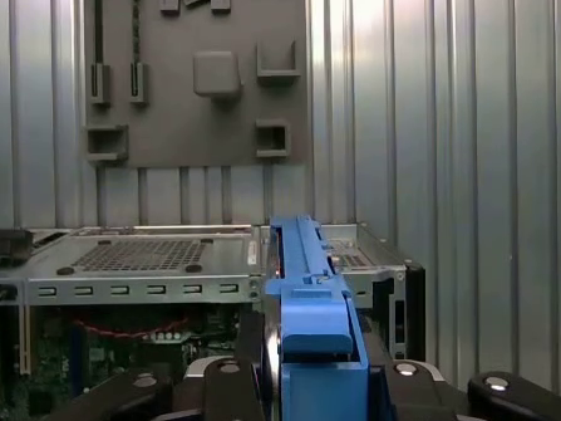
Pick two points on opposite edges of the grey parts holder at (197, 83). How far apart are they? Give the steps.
Real size ≈ 20.3 cm
Edges: (86, 53), (305, 46)
Size in pixels = sqrt((305 - 86)^2 + (53 - 46)^2) = 219 px
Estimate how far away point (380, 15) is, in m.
0.48
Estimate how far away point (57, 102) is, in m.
0.47
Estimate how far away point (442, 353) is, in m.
0.48
